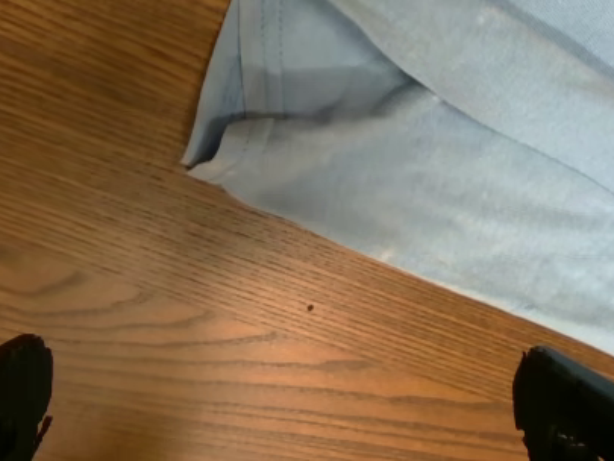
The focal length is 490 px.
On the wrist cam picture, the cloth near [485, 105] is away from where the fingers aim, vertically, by 20 millimetres up.
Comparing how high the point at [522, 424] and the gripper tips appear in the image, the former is lower.
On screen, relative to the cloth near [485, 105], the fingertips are lower.
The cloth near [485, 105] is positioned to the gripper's right.
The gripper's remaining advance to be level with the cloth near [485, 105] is 107 millimetres.
